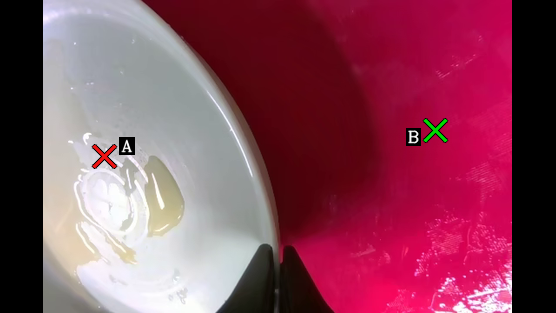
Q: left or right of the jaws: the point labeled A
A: My answer: left.
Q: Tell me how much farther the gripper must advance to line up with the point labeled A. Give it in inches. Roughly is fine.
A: 2 inches ahead.
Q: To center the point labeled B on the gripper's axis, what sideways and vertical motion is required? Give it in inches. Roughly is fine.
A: Slide 2 inches right and 2 inches up.
